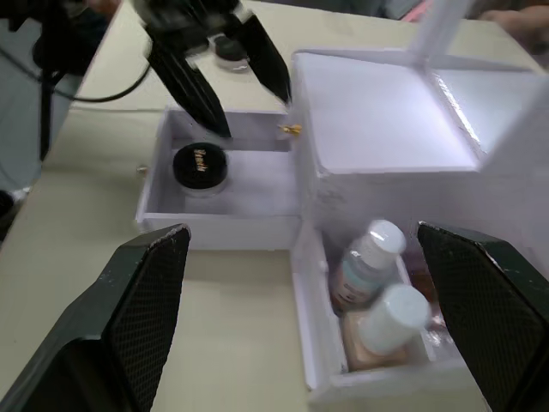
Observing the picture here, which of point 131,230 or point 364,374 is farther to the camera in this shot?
point 131,230

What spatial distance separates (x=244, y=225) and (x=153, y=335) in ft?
0.67

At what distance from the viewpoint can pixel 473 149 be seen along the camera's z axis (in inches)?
9.80

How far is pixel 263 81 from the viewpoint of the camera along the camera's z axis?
276 millimetres

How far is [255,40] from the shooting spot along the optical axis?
25.5cm

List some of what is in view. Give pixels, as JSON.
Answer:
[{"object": "bottles", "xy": [377, 288]}]

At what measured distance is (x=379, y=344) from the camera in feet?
0.61

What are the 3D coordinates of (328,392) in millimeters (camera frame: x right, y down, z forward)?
(35, 122, 214)

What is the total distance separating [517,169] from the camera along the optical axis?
0.23 metres

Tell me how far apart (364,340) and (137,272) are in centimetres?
16.6

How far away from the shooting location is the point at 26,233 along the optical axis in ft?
0.97

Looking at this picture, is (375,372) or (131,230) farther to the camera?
(131,230)

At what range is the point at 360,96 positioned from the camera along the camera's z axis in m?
0.28

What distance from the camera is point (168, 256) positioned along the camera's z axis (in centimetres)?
8.4

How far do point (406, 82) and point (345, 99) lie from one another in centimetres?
7.5

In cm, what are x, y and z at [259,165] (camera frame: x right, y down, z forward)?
(-1.6, -4.1, 37.1)

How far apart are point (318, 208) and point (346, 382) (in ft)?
0.37

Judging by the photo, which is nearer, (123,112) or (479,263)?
(479,263)
